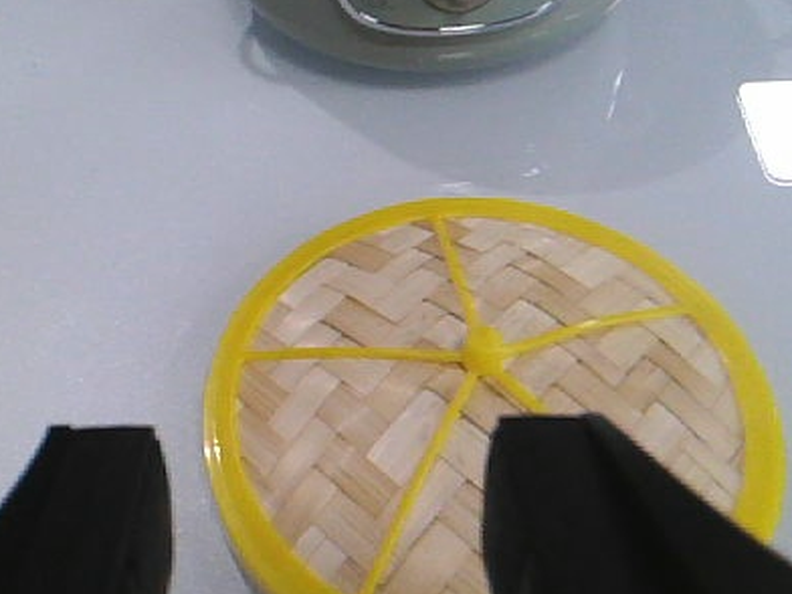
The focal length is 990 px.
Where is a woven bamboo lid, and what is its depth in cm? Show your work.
Location: (433, 318)
Endpoints: (248, 574), (698, 287)
Span in the image = √((698 − 248)² + (574 − 287)²) = 534 px
Real span ≈ 21.8 cm
Distance from the camera = focal length × real span / span in the image = 990 × 21.8 / 534 = 40.4 cm
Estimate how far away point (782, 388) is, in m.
0.41
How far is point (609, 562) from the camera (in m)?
0.08
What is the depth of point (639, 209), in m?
0.48
